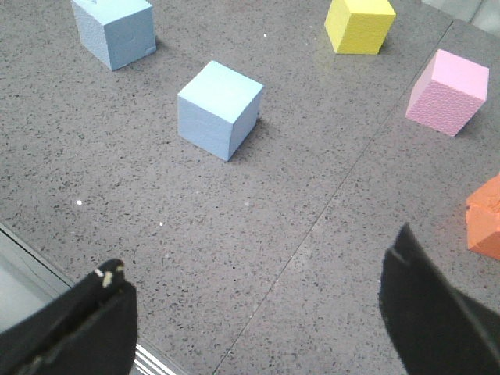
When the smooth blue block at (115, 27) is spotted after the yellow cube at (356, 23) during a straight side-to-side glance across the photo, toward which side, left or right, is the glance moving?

left

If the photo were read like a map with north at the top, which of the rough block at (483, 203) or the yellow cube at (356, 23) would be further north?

the yellow cube

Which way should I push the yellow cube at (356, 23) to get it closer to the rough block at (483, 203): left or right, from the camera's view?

right

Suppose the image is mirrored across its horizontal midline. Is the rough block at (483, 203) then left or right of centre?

right

